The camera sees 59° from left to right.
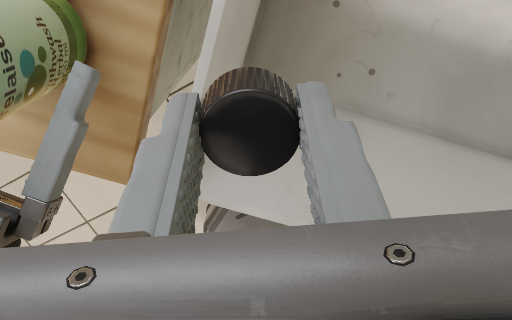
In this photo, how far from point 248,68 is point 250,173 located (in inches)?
1.41

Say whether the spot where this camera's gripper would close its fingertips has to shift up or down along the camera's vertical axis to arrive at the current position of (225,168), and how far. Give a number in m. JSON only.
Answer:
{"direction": "down", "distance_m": 0.020}

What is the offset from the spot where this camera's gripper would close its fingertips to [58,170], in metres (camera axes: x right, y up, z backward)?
(-0.100, -0.023, -0.071)

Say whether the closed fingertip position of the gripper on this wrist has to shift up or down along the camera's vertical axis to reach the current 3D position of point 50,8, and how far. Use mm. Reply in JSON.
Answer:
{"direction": "up", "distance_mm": 74}

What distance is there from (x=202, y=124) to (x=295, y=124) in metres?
0.030

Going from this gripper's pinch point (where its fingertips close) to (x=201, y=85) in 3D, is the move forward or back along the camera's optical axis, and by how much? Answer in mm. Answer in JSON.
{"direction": "forward", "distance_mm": 162}

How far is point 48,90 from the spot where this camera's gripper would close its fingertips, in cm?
17.4

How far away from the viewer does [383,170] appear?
50.0 centimetres

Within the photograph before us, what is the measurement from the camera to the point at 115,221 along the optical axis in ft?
0.339

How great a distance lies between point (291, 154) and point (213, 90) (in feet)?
0.110

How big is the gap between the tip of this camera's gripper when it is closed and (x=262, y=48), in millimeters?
475

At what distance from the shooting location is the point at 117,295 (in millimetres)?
69

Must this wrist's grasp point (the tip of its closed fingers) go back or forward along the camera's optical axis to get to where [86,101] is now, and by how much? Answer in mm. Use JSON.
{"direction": "forward", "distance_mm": 78}

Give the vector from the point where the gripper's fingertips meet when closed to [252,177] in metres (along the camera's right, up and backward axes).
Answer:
(-0.001, -0.033, -0.242)

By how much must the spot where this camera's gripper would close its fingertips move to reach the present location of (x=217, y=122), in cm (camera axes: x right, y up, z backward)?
(-1.0, -0.5, 1.7)

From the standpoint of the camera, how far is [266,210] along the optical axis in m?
0.365

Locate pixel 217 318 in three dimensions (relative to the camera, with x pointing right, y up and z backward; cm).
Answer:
(-0.5, -2.2, -6.4)

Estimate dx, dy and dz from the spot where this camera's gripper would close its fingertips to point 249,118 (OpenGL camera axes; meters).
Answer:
(0.000, -0.004, 0.018)

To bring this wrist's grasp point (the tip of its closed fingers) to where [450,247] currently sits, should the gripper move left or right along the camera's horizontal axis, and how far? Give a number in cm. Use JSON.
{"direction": "right", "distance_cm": 3.3}

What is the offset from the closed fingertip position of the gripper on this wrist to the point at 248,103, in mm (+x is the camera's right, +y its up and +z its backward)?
(0, 1, 21)
